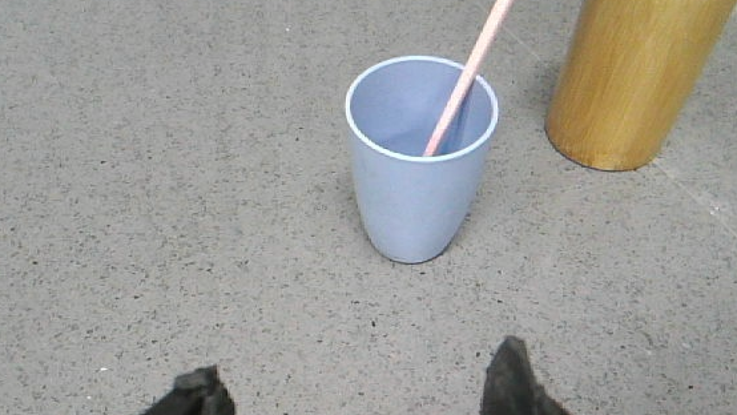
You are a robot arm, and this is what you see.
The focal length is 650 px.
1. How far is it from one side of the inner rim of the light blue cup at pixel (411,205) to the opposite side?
7.2 centimeters.
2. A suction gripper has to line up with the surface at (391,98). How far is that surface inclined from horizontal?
83 deg.
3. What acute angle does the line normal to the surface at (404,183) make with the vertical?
83 deg.
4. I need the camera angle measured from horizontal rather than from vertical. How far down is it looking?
50 deg.
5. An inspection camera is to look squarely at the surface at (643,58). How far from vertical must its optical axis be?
89 deg.
